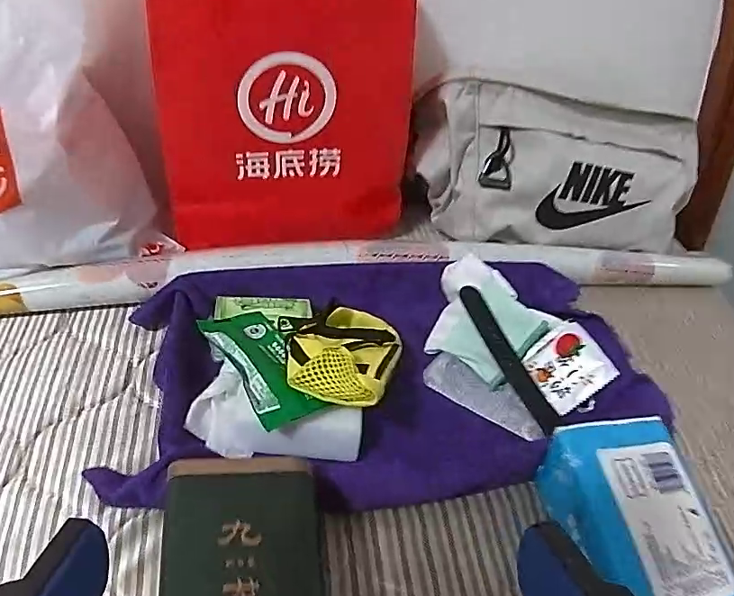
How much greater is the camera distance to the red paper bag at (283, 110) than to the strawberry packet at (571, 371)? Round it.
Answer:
My estimate is 0.07 m.
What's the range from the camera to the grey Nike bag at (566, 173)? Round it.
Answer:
Close to 0.52 m.
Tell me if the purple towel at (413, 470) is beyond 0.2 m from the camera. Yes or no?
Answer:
Yes
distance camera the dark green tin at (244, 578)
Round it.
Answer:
Depth: 0.22 m.
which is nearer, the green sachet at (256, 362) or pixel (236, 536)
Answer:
It's pixel (236, 536).
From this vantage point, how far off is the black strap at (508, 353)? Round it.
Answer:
Estimated at 0.41 m.
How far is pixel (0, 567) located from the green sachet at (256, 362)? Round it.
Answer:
Roughly 0.22 m in a straight line.
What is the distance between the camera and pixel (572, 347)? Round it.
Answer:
It's roughly 0.41 m from the lens.
